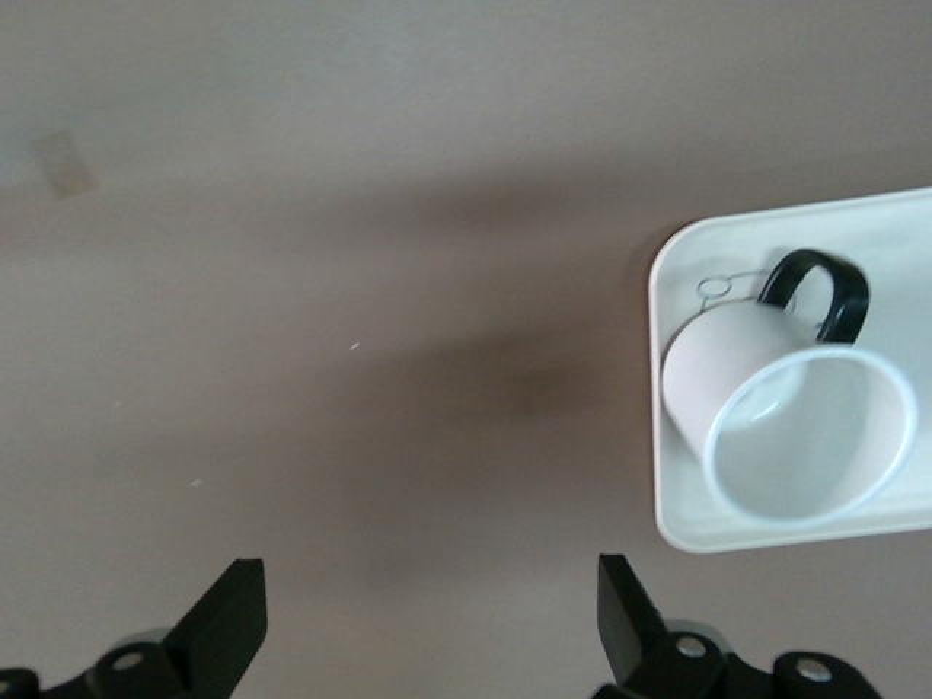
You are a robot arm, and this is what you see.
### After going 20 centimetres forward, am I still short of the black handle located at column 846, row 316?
No.

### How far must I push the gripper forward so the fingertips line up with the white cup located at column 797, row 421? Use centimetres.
About 18.4 centimetres.

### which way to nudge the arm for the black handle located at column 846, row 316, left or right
Right.

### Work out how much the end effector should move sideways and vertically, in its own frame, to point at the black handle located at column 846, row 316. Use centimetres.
18.6 centimetres to the right, then 7.2 centimetres up.

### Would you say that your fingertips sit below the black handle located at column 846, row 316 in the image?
Yes.

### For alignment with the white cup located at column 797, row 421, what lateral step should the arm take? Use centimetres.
21.2 centimetres to the right.

